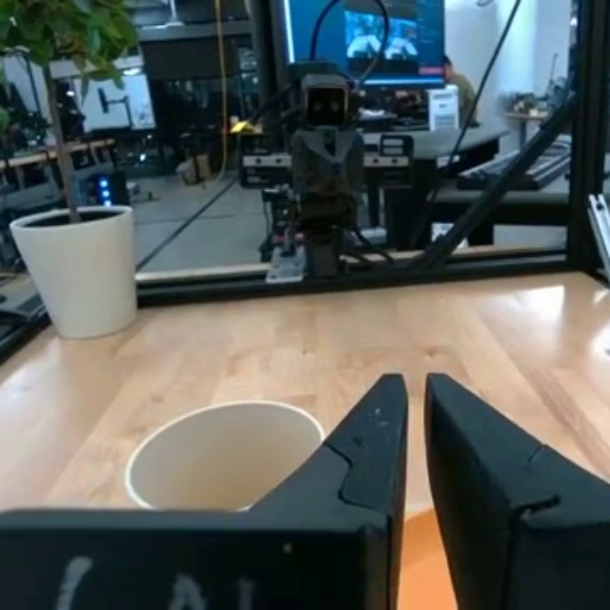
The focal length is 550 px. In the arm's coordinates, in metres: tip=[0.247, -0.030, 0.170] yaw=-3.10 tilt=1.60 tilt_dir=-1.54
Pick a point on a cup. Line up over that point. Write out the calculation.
Cup: pixel (219, 456)
Going straight down, the gripper lands: below the image
Offset right in the image ≈ -0.087 m
Offset up in the image ≈ 0.133 m
Image right, in the arm's axes = (cos(yaw), sin(yaw)) = (cos(-3.10), sin(-3.10)) = (-0.999, -0.042)
Image up, in the arm's axes = (-sin(yaw), cos(yaw)) = (0.042, -0.999)
Move = offset right × image right + offset up × image up = -0.087 × (-0.999, -0.042) + 0.133 × (0.042, -0.999) = (0.092, -0.129) m
New position = tip + move = (0.247, -0.030) + (0.092, -0.129) = (0.339, -0.159) m
Distance to move = √(0.092² + (-0.129)²) = 0.158 m
Lined up before moving (within 0.02 m)? 0.158 ≥ 0.02, so no
